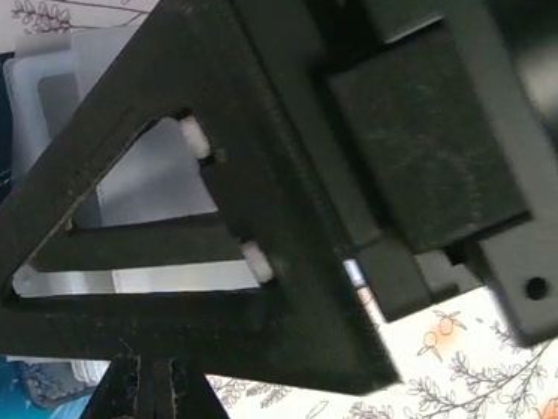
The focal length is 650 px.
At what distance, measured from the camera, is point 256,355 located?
10.6 centimetres

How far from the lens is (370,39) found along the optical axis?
3.32 inches

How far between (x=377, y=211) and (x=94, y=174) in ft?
0.144

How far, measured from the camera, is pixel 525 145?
0.087m

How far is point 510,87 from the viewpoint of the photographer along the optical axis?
0.085m

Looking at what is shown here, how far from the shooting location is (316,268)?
0.098 m

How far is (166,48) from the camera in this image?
90 millimetres

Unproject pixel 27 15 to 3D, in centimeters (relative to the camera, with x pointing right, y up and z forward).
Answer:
(-7.7, 6.0, 18.6)

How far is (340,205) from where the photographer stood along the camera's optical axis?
0.310ft

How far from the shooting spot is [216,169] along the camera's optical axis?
97 millimetres

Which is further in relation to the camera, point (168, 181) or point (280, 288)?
point (168, 181)

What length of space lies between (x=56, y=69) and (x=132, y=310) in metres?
0.093

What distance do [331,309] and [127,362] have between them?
3.1cm

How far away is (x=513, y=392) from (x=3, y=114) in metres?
0.222

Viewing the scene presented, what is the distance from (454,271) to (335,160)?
0.023 meters

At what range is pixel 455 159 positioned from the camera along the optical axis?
8.7 cm

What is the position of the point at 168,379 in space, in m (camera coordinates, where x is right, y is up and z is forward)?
(-0.014, -0.021, 0.083)

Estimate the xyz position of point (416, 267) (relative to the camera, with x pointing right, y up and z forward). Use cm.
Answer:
(1.9, -0.8, 9.9)

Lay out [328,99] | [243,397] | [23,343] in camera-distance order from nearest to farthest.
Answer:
[328,99]
[23,343]
[243,397]

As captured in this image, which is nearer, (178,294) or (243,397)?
(178,294)

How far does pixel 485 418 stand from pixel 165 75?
0.743 feet

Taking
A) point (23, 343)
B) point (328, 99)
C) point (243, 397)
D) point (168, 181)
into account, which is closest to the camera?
point (328, 99)
